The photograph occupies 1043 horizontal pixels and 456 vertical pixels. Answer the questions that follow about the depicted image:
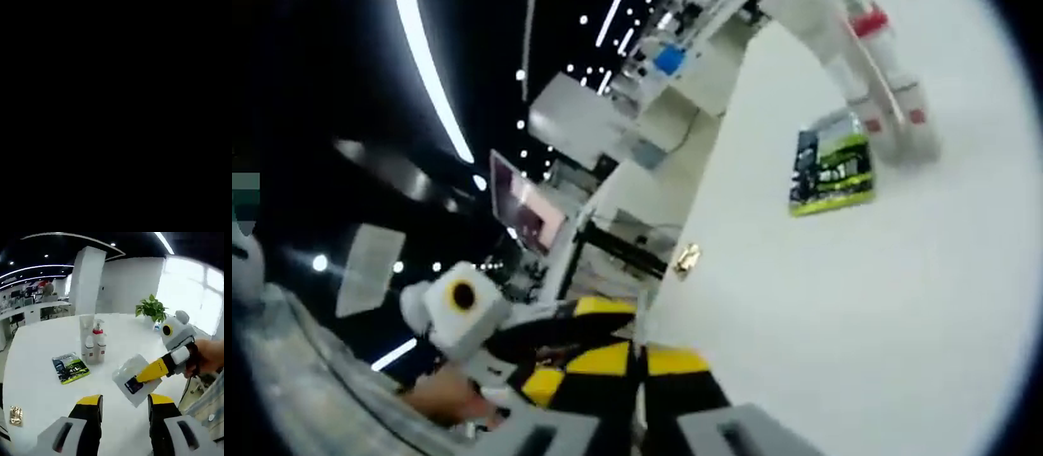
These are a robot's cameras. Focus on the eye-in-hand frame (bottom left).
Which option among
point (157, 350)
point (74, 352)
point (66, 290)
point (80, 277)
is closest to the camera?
point (74, 352)

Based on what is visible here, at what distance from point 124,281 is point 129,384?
3279mm

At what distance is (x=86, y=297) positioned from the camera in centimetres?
251.9

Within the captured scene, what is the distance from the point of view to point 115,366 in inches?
15.68

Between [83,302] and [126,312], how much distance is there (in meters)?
1.34

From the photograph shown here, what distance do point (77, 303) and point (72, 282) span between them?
73.4 cm

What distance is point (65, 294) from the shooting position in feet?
15.61

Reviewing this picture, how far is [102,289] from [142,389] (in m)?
3.92

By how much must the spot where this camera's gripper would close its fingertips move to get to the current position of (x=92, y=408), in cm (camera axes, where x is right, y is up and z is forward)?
(-3.2, 0.0, -4.6)

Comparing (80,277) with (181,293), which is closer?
(181,293)

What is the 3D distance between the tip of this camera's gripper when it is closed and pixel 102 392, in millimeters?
189

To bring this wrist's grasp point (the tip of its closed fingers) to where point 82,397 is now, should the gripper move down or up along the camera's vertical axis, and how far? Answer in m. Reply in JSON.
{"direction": "down", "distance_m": 0.095}

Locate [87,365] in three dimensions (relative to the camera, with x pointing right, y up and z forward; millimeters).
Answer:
(-99, -83, 381)

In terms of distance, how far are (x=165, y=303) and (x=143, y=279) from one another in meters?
0.94

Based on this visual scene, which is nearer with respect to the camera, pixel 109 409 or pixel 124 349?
pixel 109 409

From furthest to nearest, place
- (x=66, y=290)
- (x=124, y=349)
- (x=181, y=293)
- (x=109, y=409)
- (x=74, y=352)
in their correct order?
(x=66, y=290) > (x=181, y=293) > (x=124, y=349) > (x=74, y=352) > (x=109, y=409)

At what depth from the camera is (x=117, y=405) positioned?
24.4 cm

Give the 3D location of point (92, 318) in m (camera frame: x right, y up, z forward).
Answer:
(-0.070, 0.094, 0.348)

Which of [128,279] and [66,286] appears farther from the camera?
[66,286]

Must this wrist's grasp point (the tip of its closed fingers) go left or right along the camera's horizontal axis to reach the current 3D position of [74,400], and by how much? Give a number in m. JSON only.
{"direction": "left", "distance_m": 0.126}

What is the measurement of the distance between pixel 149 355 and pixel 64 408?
0.47 meters

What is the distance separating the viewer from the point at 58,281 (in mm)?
4352

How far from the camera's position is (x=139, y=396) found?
119mm

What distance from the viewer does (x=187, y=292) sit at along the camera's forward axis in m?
1.60

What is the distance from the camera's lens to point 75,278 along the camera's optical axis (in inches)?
87.58

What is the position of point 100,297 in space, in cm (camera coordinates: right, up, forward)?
(-49.6, 178.7, 349.6)

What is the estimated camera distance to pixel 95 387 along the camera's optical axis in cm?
29.2
